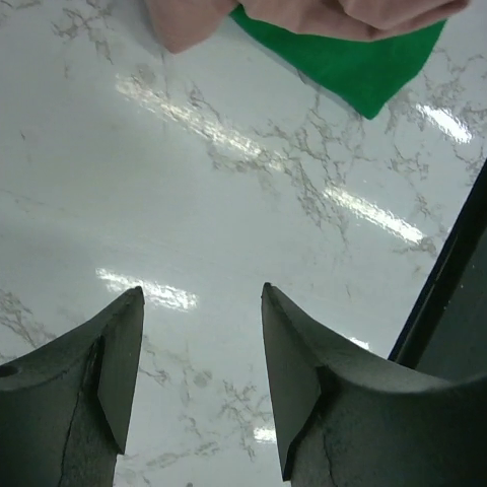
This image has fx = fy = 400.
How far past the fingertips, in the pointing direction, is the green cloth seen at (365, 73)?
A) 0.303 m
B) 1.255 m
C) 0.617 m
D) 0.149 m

D

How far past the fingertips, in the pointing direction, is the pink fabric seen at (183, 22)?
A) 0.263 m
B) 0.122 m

B

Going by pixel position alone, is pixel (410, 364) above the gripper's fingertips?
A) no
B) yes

A

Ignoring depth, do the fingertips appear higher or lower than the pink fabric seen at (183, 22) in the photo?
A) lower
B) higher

A

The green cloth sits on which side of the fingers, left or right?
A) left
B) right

B

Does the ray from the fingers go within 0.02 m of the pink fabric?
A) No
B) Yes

A

